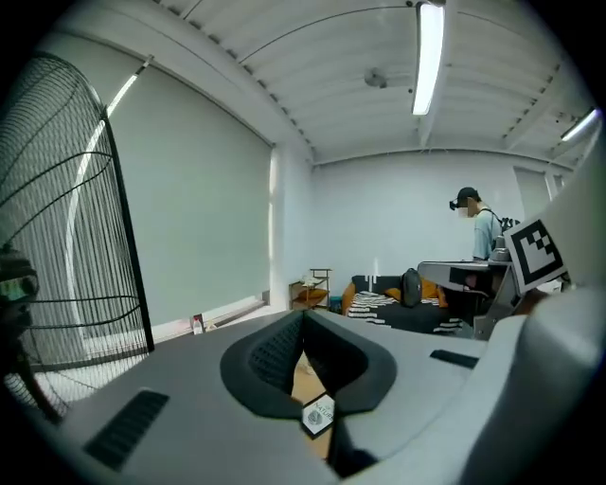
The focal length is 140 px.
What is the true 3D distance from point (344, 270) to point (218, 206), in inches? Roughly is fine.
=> Straight line: 93 in.
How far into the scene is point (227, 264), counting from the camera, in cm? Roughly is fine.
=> About 140 cm from the camera.
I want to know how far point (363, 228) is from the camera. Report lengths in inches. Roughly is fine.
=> About 103 in from the camera.
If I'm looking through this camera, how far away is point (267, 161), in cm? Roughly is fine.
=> Around 203 cm.
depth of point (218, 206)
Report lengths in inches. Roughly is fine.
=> About 52 in from the camera.
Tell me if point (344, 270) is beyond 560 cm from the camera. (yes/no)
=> no
